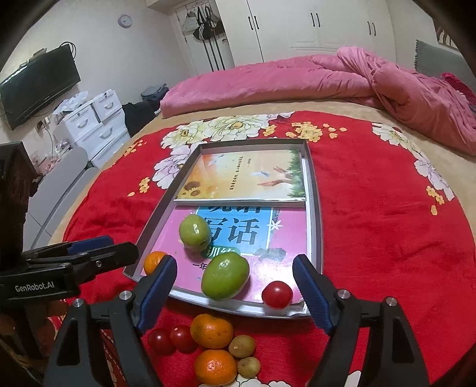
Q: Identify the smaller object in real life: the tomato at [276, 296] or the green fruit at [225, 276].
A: tomato
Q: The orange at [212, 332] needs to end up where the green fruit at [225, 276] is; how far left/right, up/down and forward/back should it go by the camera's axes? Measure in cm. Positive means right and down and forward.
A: [1.2, -4.9, 2.7]
